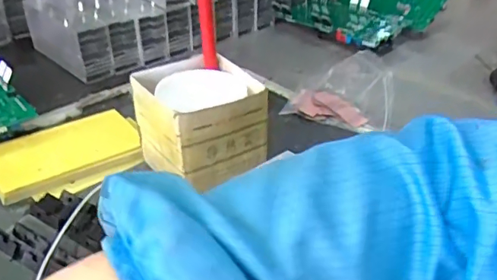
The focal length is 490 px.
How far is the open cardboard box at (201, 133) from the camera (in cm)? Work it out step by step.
Endpoints: (135, 119), (268, 119)
True span ~ 14.8 cm
Span in pixels = 268 - 135 = 133 px
Depth = focal length * true span / span in pixels = 490 * 14.8 / 133 = 54.5 cm
